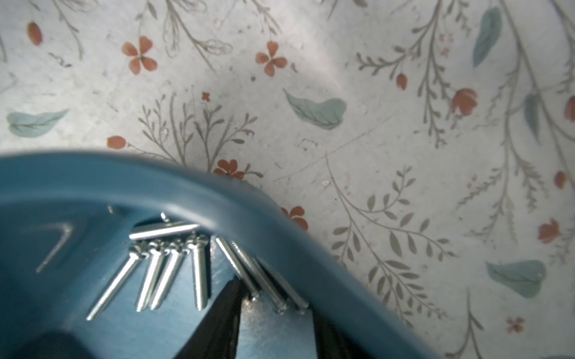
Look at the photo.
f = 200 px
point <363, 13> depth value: 8 cm
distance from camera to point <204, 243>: 9 cm
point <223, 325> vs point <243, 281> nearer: Point <223, 325>
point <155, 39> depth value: 8 cm
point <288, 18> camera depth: 8 cm
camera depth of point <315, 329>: 9 cm
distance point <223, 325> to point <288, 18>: 11 cm
